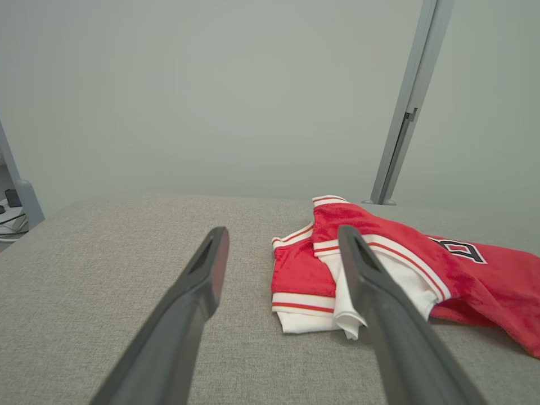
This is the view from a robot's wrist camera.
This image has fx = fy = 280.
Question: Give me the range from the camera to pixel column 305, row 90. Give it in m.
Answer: 0.664 metres

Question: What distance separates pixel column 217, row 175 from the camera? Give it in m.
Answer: 0.768 metres

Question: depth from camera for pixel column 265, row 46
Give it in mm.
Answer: 624 millimetres

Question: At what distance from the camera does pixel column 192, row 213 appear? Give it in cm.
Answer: 41.9 centimetres

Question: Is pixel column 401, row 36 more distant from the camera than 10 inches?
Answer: yep

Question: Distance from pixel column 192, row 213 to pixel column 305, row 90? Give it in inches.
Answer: 16.7 inches

